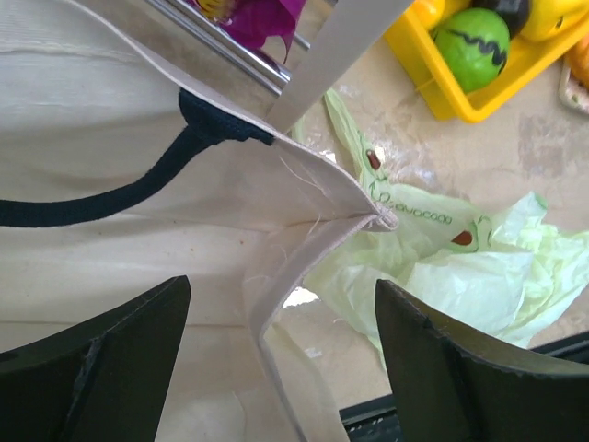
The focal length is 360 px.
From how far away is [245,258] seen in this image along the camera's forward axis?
365 mm

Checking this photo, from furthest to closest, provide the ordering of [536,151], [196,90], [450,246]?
[536,151] > [450,246] > [196,90]

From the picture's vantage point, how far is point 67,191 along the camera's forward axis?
1.052 ft

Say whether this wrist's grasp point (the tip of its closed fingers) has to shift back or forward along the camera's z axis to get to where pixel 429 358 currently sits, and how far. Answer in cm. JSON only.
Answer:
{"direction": "back", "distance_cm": 6.2}

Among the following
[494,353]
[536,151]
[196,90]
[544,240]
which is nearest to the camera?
[494,353]

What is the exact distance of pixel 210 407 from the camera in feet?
1.179

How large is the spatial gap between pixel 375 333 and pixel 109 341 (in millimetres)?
217

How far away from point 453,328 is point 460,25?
14.03 inches

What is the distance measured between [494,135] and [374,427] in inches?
14.83

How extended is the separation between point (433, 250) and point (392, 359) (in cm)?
29.7

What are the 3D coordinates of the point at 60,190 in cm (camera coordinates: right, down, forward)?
(-21.6, -3.0, 32.0)

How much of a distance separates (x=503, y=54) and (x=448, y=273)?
0.251 meters

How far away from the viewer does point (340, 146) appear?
389 mm

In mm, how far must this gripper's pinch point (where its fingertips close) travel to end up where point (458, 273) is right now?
145

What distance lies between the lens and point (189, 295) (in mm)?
150

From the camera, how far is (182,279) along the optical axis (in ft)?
0.453

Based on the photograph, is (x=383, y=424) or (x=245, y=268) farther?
(x=383, y=424)

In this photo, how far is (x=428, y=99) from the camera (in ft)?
1.333

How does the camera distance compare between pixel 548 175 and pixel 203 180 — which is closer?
pixel 203 180

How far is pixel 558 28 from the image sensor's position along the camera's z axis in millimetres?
400

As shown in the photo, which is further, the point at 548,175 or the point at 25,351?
the point at 548,175

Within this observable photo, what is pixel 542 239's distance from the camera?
32.2cm

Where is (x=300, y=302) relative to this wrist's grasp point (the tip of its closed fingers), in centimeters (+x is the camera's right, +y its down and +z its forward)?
(0.8, 5.9, 23.3)

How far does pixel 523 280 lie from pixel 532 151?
26.6cm

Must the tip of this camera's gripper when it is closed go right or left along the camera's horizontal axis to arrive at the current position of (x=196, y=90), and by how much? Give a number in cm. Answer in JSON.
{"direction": "left", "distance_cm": 2.9}

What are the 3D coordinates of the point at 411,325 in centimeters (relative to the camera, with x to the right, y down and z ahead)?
(3.1, 2.8, 9.8)

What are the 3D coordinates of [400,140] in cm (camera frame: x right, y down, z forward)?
(11.5, -9.5, 40.9)
